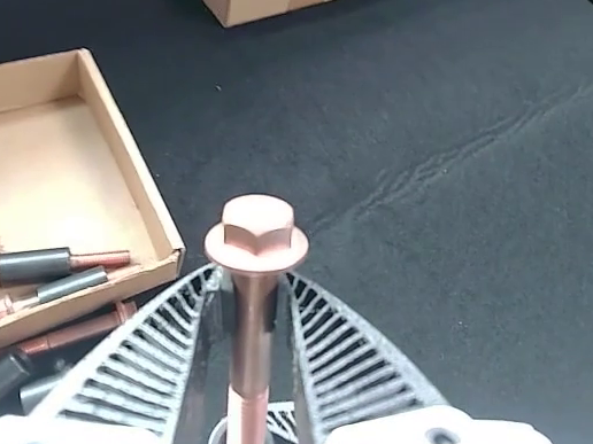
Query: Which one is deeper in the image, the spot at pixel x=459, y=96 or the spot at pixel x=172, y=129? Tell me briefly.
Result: The spot at pixel x=459, y=96, by depth.
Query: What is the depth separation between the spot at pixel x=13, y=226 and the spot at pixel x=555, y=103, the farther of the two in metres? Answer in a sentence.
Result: It's 0.193m deeper.
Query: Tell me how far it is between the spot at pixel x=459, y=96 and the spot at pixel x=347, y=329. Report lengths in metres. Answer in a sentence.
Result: I'd say 0.488m.
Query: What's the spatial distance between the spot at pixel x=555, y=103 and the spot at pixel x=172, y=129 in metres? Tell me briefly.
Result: 0.410m or so.
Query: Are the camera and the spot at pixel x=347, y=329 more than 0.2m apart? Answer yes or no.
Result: No
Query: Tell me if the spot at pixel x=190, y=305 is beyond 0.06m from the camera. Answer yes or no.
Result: Yes
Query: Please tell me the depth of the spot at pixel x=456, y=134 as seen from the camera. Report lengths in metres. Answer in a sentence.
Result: The spot at pixel x=456, y=134 sits about 0.501m away.
